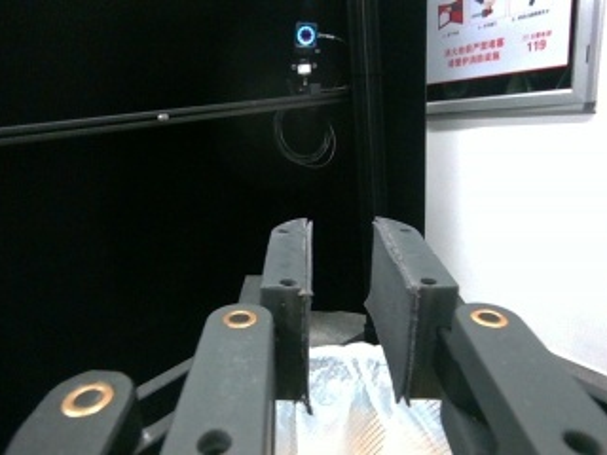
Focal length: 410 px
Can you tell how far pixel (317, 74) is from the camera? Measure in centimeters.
About 135.8 cm from the camera.
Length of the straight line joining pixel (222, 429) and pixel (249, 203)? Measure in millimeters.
Around 1306 mm, point to point.
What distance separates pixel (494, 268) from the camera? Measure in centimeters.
Around 152.9 cm.
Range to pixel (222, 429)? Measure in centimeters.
4.9 cm from the camera.
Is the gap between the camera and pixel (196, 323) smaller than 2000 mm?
Yep.
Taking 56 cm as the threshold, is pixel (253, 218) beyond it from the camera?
Yep.
